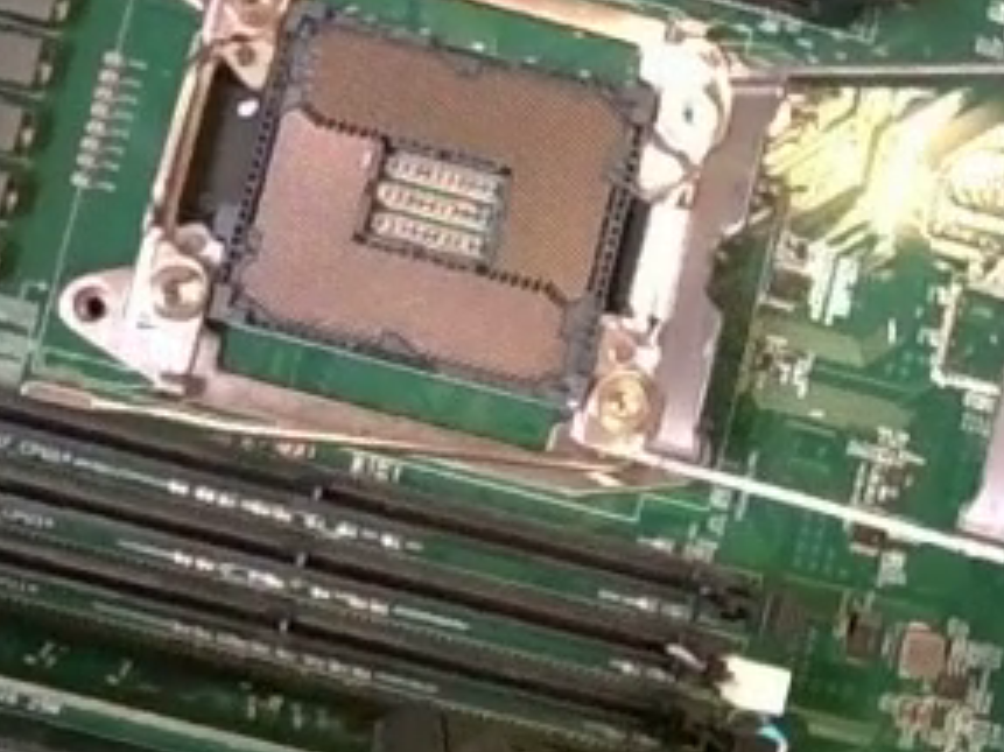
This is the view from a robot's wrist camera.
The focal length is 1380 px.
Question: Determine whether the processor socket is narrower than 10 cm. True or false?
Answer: True.

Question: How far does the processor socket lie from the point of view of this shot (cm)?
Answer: 21.6 cm.

